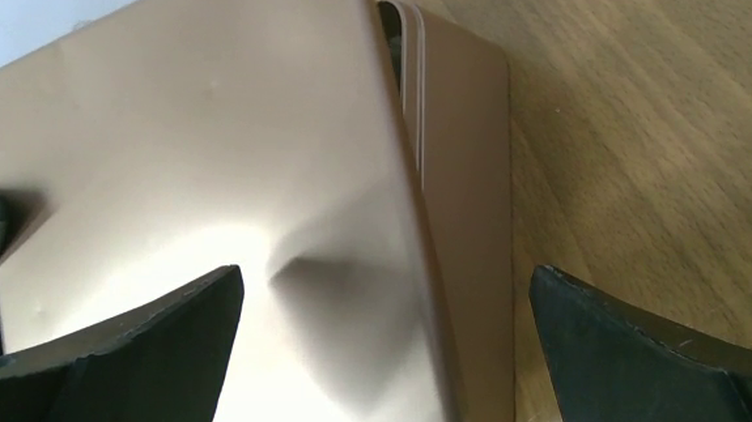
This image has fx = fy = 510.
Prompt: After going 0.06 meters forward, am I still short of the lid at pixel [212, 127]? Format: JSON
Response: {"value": false}

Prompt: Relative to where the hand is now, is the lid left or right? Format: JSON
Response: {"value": "left"}

